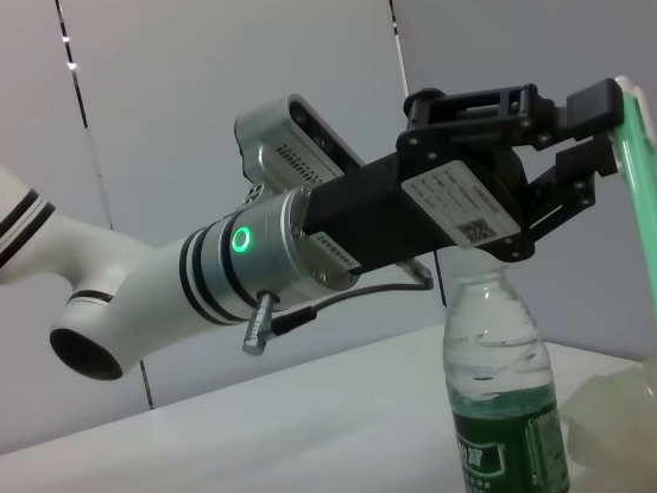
The spot at pixel (160, 335) or the spot at pixel (482, 133), which one's closer? -> The spot at pixel (482, 133).
Quick one: depth of the spot at pixel (336, 87)? A rough figure will do. -> 92 cm.
Compute the norm of the vector from the spot at pixel (303, 291) to the spot at pixel (481, 273). A rough figure will do. -> 10 cm.
Need depth of the spot at pixel (481, 273) from the camera. A rough figure will do. -> 40 cm.
The spot at pixel (160, 335) is how far from the spot at pixel (482, 133)? A rough figure will do. -> 25 cm.
Which object, the spot at pixel (86, 126) or the spot at pixel (424, 185), has more distance to the camera? -> The spot at pixel (86, 126).
